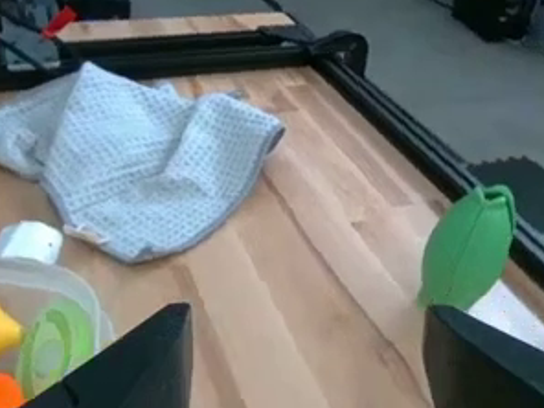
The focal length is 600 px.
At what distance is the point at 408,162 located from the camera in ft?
1.829

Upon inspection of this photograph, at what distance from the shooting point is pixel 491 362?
0.082 meters

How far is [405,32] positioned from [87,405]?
144.82 inches

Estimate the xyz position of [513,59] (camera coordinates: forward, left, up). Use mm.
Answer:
(3320, -1320, 787)

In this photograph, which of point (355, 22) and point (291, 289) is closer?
point (291, 289)

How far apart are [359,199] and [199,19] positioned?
0.425 m

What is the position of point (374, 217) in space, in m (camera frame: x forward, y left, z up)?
(0.481, -0.081, -0.011)

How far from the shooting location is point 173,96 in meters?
0.550

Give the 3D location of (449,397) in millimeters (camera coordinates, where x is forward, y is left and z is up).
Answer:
(95, -28, -31)

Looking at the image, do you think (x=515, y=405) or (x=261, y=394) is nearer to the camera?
(x=515, y=405)

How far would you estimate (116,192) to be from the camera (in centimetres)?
46.4

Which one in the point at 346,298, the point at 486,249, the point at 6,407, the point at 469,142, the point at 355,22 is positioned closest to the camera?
the point at 6,407

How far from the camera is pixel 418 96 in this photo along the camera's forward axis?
283.2cm

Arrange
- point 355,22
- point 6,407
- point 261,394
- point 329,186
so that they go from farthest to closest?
point 355,22 → point 329,186 → point 261,394 → point 6,407

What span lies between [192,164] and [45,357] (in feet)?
0.735

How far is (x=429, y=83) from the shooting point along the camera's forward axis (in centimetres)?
296.2

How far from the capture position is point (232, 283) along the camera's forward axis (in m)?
0.404

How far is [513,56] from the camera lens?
132.73 inches

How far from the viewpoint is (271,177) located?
0.518 meters

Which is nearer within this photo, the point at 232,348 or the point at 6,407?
the point at 6,407

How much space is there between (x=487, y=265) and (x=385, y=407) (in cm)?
10.7

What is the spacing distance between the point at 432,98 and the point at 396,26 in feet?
2.984

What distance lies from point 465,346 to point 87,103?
0.458 meters
